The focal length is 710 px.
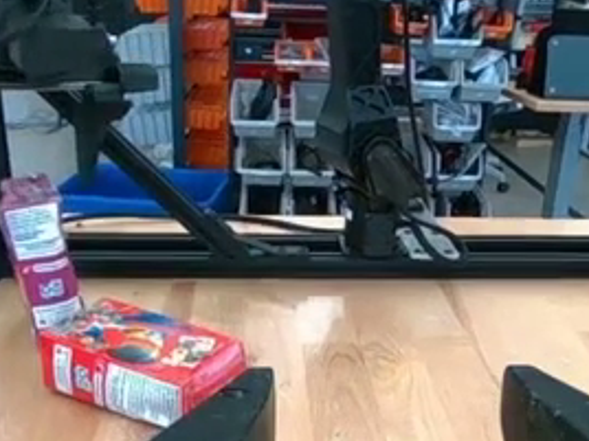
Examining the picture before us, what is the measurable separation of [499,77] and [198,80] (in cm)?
108.4

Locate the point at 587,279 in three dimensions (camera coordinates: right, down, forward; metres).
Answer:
(0.297, 0.060, 0.707)

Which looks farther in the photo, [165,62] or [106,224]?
[165,62]

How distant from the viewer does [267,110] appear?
2.500 m

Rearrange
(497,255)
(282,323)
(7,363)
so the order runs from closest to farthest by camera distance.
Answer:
(7,363) < (282,323) < (497,255)

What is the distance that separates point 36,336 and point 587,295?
498 mm

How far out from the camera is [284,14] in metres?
2.380

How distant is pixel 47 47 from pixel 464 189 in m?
2.045

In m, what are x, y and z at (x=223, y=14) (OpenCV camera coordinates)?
(-0.247, -0.713, 2.544)

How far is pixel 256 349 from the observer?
0.561 meters

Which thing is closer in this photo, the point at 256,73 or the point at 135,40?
the point at 256,73

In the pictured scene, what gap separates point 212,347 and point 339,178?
0.246 metres

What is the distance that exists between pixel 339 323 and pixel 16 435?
0.272 m

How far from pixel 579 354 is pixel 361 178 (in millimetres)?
243

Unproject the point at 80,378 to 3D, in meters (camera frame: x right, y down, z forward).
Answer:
(-0.145, 0.108, 0.480)

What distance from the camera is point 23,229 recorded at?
20.41 inches

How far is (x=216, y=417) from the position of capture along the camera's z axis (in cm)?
8.4

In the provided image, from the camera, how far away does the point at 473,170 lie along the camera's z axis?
2403mm

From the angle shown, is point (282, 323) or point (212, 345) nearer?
point (212, 345)

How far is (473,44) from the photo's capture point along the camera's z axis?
7.066 feet

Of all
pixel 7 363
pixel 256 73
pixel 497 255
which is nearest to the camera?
pixel 7 363

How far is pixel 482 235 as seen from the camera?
0.769m

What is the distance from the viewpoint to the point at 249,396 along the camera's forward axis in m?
0.093
